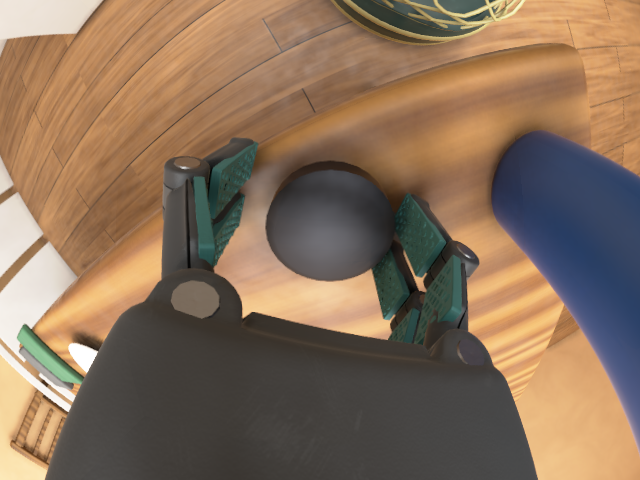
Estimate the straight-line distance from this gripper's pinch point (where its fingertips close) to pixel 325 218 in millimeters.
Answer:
7

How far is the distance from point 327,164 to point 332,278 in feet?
0.203

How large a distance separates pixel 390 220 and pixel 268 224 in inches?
2.36

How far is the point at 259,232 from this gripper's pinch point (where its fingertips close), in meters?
0.041

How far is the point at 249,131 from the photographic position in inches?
31.93

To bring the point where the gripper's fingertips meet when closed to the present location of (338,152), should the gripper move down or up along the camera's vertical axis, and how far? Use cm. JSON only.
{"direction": "up", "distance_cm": 3.2}

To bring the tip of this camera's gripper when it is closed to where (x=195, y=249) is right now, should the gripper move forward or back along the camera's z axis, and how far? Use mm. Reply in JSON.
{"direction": "back", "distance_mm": 78}

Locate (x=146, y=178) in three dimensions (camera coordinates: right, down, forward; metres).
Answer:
(-0.723, -0.256, 0.896)

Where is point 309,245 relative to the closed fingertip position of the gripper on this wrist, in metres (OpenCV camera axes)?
(-0.005, 0.013, 0.002)

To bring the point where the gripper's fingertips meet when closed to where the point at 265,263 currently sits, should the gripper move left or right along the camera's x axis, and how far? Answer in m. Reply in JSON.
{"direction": "left", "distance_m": 0.034}

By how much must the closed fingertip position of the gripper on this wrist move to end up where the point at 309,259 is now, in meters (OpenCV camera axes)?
(-0.005, 0.021, 0.007)

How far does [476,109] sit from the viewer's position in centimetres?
10.5

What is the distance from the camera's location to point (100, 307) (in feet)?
0.671

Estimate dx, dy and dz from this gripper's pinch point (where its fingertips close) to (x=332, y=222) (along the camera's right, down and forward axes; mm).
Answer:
(6, 2, -5)

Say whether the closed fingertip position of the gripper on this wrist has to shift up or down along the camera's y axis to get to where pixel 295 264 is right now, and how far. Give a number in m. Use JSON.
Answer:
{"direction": "down", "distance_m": 0.024}

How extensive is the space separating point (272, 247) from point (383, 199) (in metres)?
0.061

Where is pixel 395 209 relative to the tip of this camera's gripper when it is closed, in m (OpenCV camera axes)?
(0.042, -0.006, 0.010)

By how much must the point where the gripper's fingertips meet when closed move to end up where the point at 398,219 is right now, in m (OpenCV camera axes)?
(0.042, 0.000, 0.006)

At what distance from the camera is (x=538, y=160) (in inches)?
3.48

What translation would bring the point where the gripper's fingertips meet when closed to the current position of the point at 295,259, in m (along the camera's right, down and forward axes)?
(-0.013, 0.021, 0.007)
